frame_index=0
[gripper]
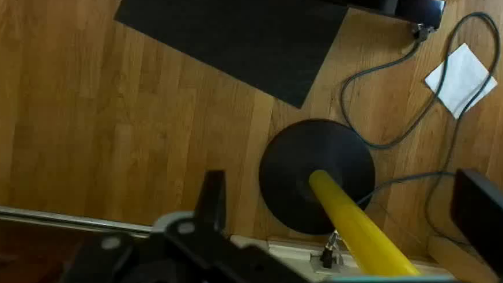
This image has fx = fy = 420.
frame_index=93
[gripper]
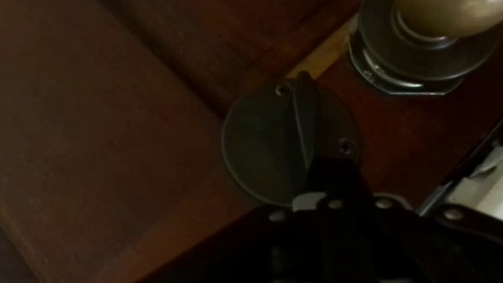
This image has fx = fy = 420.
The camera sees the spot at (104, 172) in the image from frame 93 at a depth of 190 millimeters.
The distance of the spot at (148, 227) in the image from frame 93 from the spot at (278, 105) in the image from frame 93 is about 76 millimeters.
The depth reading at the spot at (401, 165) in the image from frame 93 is 188 millimeters.
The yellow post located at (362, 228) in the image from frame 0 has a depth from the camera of 744 millimeters.
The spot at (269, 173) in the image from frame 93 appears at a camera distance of 177 millimeters.
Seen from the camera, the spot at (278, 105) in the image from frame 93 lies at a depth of 188 millimeters.
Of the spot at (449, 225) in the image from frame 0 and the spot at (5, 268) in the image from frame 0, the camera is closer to the spot at (5, 268) in the image from frame 0.
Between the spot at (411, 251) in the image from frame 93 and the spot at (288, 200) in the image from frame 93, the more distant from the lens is the spot at (288, 200) in the image from frame 93.
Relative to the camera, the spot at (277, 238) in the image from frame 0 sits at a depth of 1229 millimeters.
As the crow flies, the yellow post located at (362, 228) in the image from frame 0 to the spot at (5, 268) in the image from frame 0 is 823 millimeters.
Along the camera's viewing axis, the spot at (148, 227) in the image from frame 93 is 179 millimeters out.
